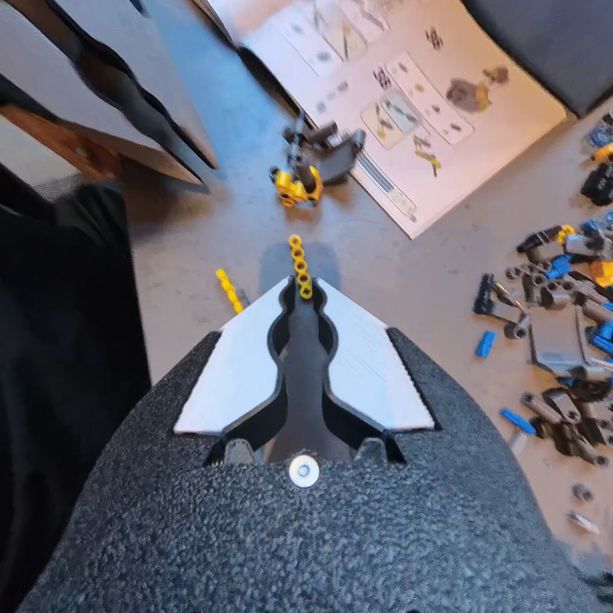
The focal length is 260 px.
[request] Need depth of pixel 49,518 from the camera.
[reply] 6 inches
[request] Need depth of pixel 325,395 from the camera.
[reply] 3 inches
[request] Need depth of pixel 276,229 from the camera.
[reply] 6 inches
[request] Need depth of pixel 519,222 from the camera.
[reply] 6 inches
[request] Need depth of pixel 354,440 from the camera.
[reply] 3 inches
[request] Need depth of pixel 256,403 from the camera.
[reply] 3 inches
